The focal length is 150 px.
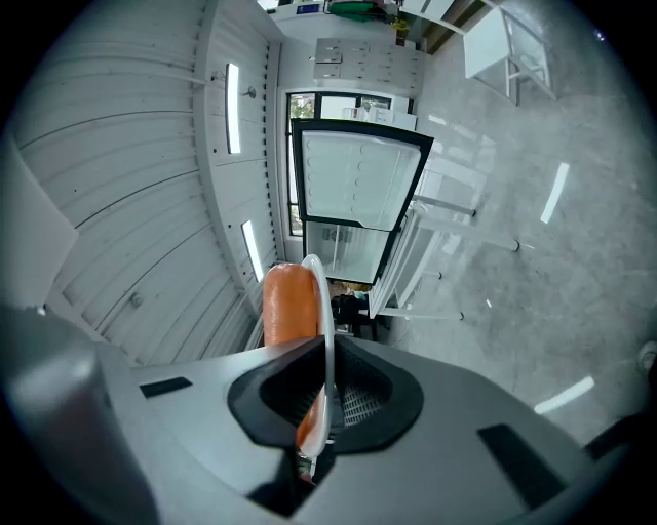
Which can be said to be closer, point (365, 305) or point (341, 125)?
point (341, 125)

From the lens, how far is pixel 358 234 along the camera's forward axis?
984 mm

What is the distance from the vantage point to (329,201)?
0.607 meters

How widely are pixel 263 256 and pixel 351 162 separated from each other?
3.591 metres

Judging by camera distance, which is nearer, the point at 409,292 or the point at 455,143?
the point at 409,292

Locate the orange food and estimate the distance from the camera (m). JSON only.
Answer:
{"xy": [287, 305], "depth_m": 0.120}

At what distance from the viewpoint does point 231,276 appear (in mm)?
2465

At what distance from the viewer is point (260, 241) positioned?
132.75 inches

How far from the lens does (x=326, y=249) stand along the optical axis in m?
1.084

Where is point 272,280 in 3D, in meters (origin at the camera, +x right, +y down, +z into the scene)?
(-0.049, 0.016, 0.126)

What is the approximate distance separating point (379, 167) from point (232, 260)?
2508 millimetres

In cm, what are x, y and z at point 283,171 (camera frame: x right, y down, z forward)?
(-108.7, -210.2, 325.1)

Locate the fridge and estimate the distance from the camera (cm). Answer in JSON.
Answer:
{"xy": [359, 189], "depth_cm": 54.4}

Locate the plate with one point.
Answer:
[326,307]

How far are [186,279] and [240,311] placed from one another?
1510mm

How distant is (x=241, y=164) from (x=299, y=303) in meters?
3.092

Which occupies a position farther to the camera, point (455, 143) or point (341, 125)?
point (455, 143)

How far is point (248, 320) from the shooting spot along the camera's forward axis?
10.357 ft

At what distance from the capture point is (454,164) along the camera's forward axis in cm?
120.7

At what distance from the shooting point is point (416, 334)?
168.3 cm
